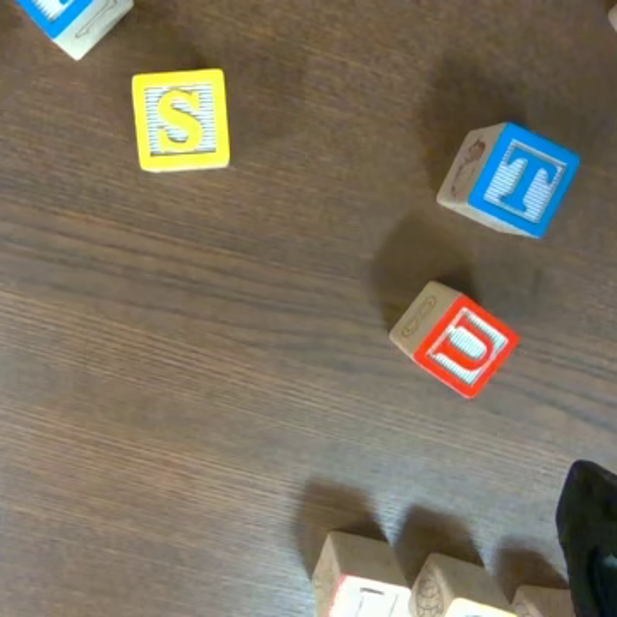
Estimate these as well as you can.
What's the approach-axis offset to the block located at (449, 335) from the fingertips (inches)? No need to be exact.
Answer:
Roughly 4 inches
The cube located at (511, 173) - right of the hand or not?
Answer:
Yes
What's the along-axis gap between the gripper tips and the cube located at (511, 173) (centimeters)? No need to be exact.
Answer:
Roughly 12 centimeters
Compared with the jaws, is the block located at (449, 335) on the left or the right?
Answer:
Right
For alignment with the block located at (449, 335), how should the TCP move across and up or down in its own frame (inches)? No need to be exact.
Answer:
3 inches to the right, then 1 inch down
